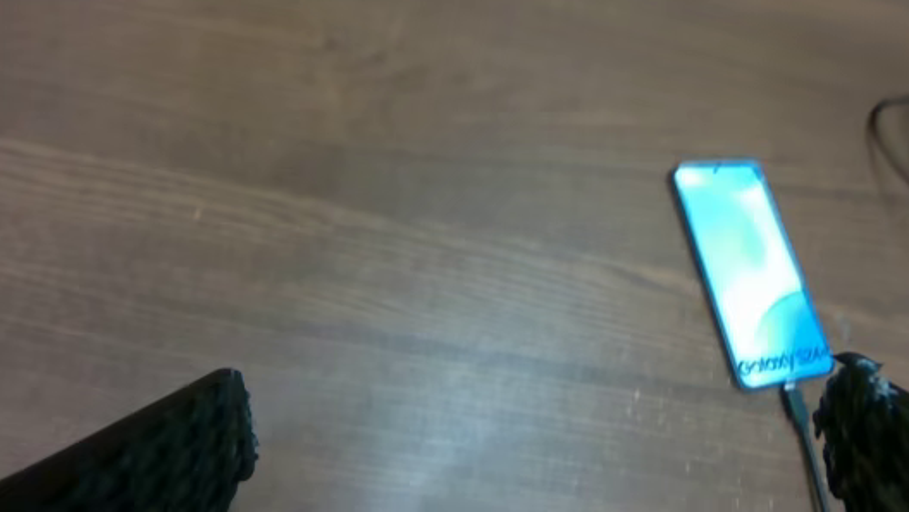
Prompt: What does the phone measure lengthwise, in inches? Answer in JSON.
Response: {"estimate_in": 6.2}

